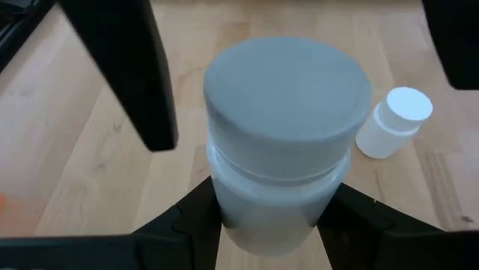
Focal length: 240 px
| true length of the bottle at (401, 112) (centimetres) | 7.6 |
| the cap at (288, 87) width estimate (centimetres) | 3.1 |
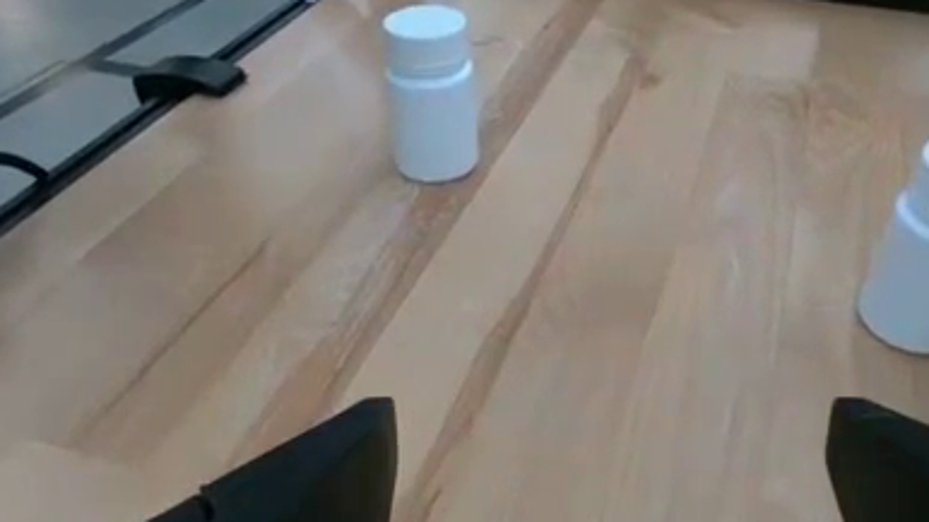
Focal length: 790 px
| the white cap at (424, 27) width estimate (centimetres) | 3.3 |
